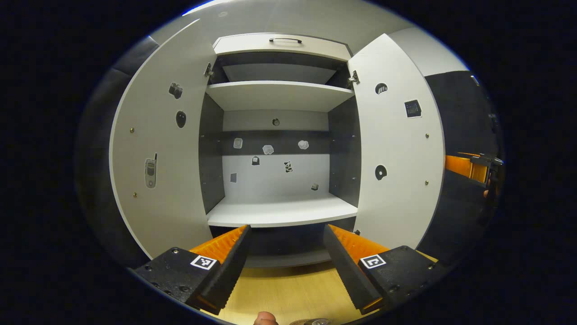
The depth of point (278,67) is 47.5 cm.
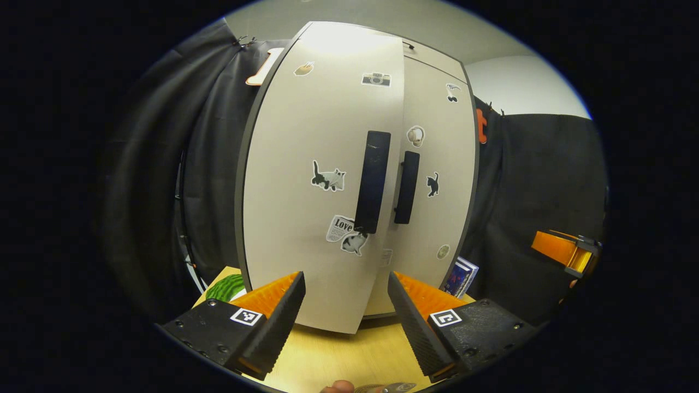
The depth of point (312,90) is 10.6 cm.
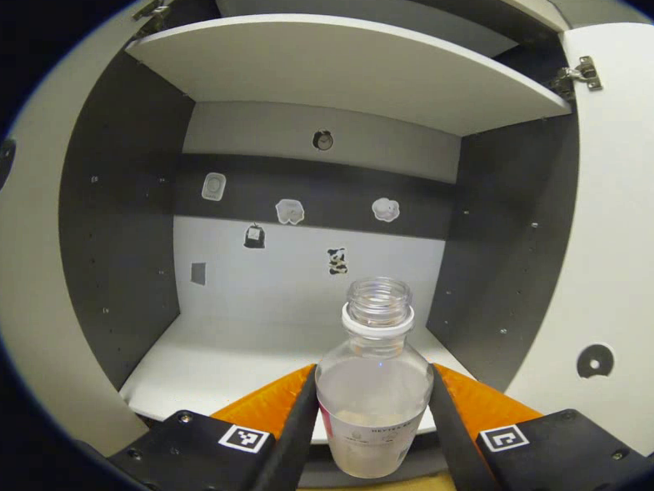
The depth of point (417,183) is 42.5 cm.
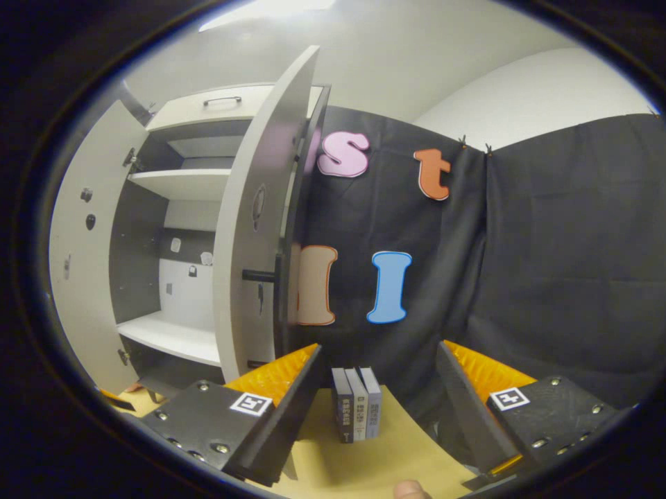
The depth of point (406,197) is 77.0 cm.
